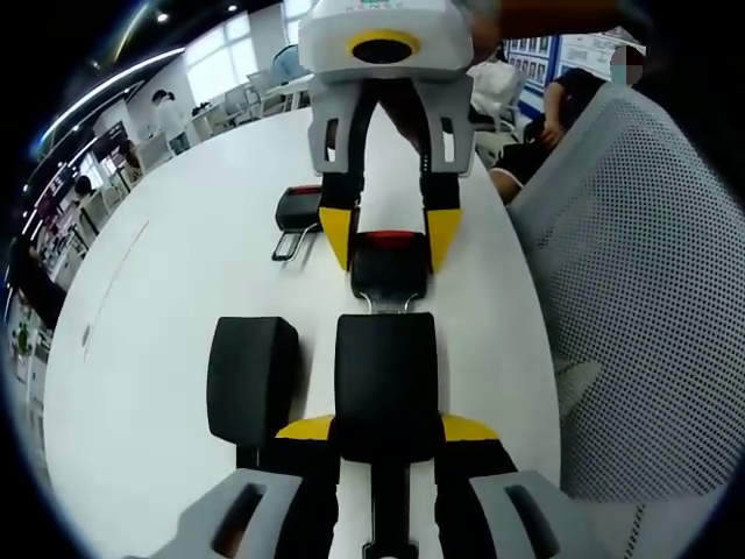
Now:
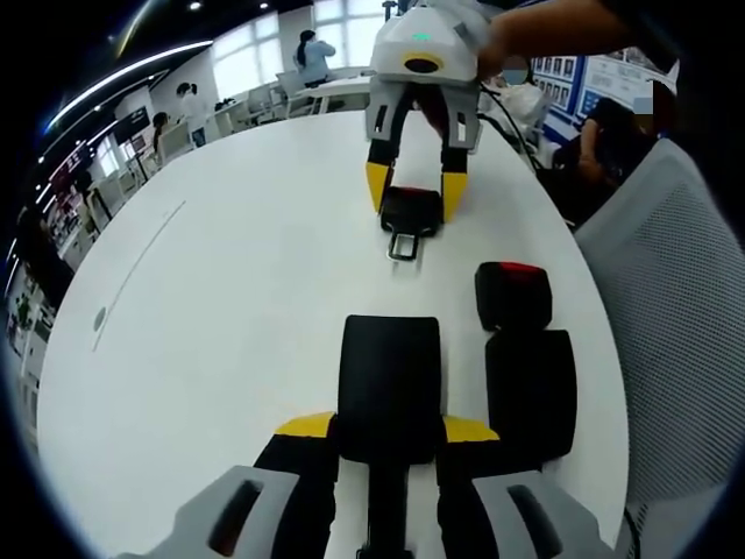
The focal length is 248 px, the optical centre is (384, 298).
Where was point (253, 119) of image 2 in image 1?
[230, 120]
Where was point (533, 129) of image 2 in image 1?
[508, 107]
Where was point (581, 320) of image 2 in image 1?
[496, 298]
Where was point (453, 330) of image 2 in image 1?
[327, 314]
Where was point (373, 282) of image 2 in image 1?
[267, 274]
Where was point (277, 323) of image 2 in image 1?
[196, 317]
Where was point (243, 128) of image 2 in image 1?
[221, 131]
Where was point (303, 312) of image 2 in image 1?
[213, 306]
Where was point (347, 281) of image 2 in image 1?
[248, 276]
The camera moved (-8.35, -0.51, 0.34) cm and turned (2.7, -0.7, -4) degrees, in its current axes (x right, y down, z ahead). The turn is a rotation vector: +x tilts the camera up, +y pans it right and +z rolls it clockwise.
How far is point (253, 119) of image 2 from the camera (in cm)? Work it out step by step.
In image 1: (230, 120)
Lens distortion: too large to triangulate
Estimated depth ≈ 184.1 cm
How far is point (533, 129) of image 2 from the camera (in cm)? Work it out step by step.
In image 1: (508, 107)
Lens distortion: too large to triangulate
Estimated depth ≈ 102.9 cm
